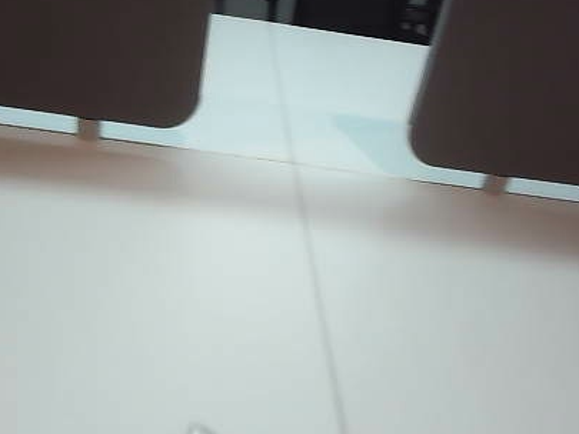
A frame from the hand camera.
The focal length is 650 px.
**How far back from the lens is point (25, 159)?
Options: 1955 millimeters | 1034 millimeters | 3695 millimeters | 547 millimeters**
547 millimeters

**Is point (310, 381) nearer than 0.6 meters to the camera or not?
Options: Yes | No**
Yes

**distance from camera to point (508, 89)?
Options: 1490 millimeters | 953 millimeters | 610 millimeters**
610 millimeters

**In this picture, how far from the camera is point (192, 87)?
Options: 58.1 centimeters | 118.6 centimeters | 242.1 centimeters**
58.1 centimeters

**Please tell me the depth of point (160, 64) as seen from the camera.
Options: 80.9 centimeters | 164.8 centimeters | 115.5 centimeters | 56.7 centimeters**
56.7 centimeters

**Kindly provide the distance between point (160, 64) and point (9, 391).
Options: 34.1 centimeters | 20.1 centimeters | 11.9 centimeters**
34.1 centimeters

